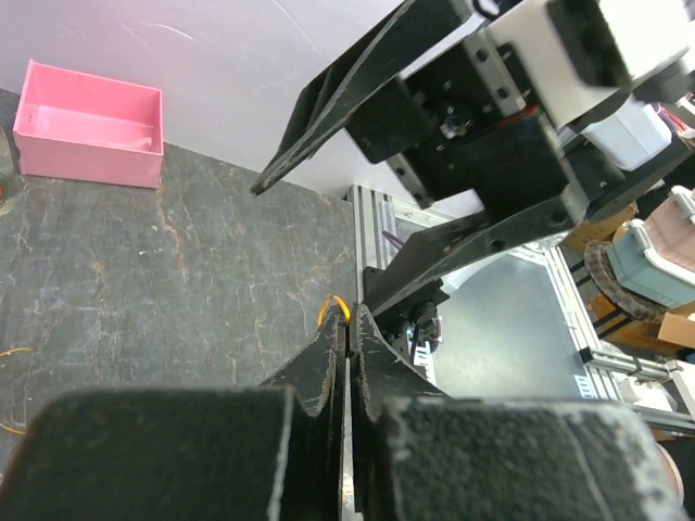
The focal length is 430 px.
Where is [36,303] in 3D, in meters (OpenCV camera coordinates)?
(-0.360, 0.047, 0.477)

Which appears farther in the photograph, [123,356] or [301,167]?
[301,167]

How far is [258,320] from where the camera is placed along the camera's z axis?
591 millimetres

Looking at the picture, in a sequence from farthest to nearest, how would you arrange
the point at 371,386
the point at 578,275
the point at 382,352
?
the point at 578,275 → the point at 382,352 → the point at 371,386

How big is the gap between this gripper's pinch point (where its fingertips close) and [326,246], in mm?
586

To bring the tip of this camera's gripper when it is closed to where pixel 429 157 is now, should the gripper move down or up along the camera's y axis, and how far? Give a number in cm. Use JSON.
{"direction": "up", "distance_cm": 7.8}

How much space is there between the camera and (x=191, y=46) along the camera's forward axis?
0.634 m

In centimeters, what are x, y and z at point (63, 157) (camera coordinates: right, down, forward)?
(-38.1, -13.6, 55.2)

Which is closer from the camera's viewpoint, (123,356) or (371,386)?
(371,386)

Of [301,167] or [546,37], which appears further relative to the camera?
[301,167]

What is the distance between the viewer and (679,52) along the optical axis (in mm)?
155

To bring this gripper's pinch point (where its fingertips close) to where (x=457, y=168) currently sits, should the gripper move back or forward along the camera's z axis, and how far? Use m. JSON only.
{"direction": "forward", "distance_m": 0.084}

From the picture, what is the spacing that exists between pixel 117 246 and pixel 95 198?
0.088 meters

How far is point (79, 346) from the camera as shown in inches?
18.53

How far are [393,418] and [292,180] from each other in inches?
32.36

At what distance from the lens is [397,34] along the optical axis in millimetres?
180

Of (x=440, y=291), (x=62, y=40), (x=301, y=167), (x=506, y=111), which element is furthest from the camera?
(x=301, y=167)

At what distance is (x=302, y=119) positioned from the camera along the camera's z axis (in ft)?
0.761

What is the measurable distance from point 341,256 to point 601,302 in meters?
1.301

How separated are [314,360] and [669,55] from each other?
17.0 cm

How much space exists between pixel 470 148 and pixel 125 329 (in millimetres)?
459

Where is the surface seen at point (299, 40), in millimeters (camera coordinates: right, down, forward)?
(-83, -333, 637)

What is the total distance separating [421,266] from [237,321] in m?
0.401

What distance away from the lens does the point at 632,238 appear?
1.408 m

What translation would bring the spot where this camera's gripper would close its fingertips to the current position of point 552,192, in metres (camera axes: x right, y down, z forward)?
(0.101, -0.054, 0.062)

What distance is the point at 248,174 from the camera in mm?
749

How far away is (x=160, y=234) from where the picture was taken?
59.9 cm
